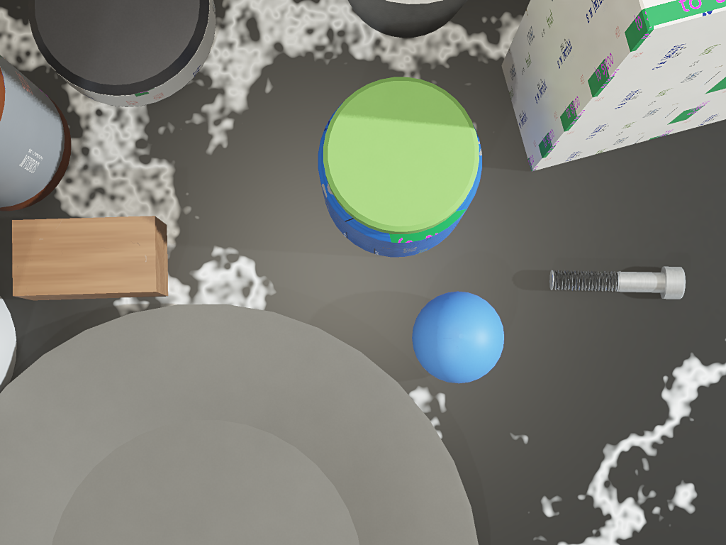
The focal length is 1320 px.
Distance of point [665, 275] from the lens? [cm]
Along the camera's viewing axis, point [665, 275] is 62.5 centimetres out.

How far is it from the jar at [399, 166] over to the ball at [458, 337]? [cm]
The jar at [399, 166] and the ball at [458, 337] are 9.2 centimetres apart.

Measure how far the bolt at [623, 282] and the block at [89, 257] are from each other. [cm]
The bolt at [623, 282] and the block at [89, 257] are 25.0 centimetres apart.

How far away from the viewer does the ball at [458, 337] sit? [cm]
In camera coordinates, the ball at [458, 337] has a depth of 59.3 centimetres.

